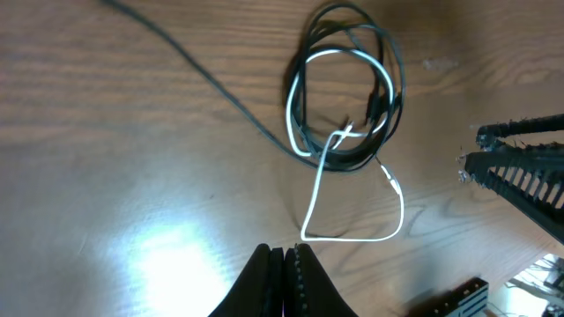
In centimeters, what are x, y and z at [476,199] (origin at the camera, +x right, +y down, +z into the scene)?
(36.3, 7.7, 53.7)

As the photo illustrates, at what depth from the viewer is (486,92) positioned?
19.39 inches

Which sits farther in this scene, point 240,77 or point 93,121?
point 240,77

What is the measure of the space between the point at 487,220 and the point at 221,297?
1.782 feet

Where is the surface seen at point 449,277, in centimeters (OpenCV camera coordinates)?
(31.6, 22.7, 54.1)

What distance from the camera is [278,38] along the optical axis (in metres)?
0.30

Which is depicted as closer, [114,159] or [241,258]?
[114,159]

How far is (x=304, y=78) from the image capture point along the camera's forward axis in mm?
315

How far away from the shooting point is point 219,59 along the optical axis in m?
0.28

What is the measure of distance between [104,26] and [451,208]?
556mm

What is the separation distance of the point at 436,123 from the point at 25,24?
0.49 m

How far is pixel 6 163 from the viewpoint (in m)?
0.22

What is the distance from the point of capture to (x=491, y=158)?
197 millimetres

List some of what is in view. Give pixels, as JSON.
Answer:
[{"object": "white cable", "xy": [352, 239]}]

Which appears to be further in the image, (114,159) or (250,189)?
(250,189)

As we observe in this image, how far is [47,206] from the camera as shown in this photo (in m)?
0.23

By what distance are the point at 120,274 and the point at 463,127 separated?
0.53 meters

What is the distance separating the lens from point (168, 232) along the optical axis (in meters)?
0.28
